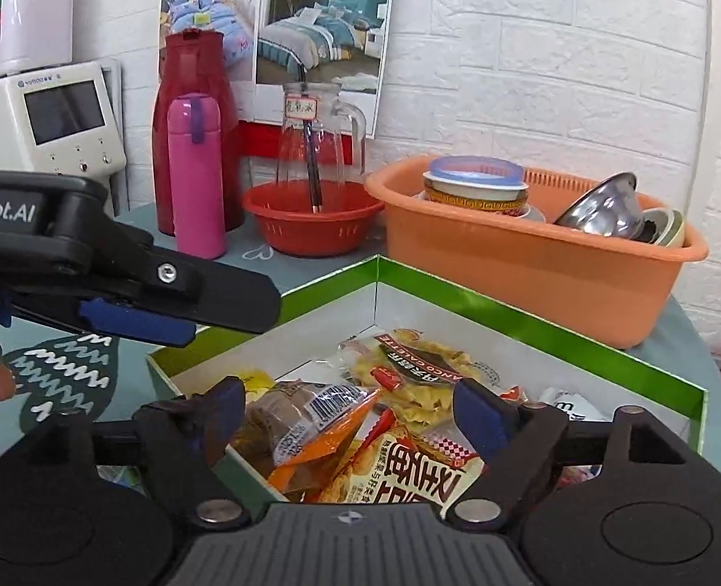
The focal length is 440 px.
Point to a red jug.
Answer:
(195, 86)

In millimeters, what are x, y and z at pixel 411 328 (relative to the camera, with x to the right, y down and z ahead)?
(41, 29, 354)

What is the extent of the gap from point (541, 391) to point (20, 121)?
0.76 metres

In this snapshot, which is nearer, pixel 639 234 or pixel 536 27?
pixel 639 234

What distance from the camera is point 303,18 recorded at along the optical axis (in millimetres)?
505

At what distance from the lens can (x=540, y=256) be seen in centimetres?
31.5

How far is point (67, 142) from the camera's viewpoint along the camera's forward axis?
0.58m

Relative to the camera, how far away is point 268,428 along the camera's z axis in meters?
0.18

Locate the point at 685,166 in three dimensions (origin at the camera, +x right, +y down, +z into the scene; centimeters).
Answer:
(42.7, -16.0, 44.6)

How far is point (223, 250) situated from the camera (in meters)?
0.51

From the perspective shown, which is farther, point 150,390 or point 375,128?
point 375,128

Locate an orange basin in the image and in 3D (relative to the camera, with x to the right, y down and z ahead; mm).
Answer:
(526, 258), at (127, -26, 322)

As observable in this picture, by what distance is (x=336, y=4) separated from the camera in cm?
48.3

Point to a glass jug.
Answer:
[319,134]

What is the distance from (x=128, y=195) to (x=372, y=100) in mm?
522

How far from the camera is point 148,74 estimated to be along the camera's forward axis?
2.068ft

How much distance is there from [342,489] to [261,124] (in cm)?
54.6

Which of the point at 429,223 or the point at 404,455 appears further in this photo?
the point at 429,223

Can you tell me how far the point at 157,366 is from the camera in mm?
217

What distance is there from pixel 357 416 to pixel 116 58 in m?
0.79
